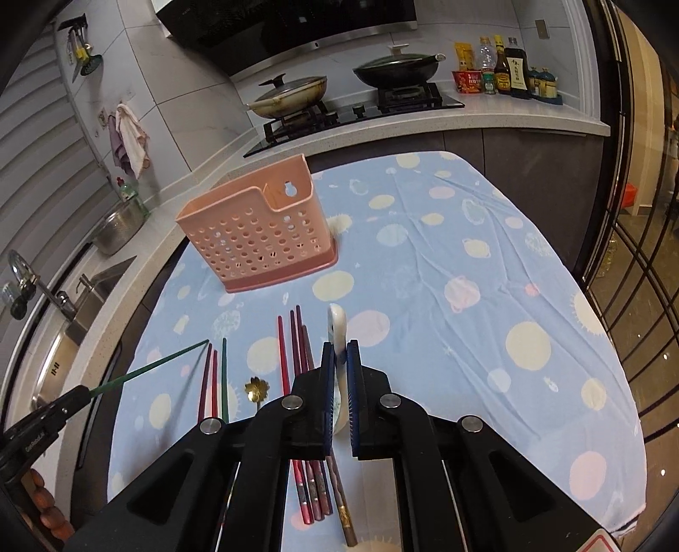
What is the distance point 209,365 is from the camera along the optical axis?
11.78 inches

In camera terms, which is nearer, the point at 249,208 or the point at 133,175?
the point at 249,208

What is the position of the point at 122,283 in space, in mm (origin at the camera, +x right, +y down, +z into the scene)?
(-499, -4, 445)

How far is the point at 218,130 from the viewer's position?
2.919 ft

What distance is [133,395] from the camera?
0.968 ft

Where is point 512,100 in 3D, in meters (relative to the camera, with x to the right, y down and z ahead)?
(0.612, -0.660, 0.613)

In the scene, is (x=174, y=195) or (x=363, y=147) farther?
(x=174, y=195)

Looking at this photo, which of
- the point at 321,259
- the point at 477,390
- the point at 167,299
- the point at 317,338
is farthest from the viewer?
the point at 167,299

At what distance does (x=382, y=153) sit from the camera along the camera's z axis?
26.42 inches

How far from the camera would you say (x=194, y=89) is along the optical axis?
710 millimetres

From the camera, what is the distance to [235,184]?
322mm

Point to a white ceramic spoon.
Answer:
[337, 327]

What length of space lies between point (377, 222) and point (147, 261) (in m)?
0.49

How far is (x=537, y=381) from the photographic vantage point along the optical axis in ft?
0.58

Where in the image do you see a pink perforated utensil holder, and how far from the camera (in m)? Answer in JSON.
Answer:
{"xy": [259, 229], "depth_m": 0.310}

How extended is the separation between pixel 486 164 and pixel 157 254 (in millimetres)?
912

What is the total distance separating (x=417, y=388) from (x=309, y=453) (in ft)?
0.57

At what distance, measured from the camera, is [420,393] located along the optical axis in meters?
0.21

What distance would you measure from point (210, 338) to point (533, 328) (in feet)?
1.31
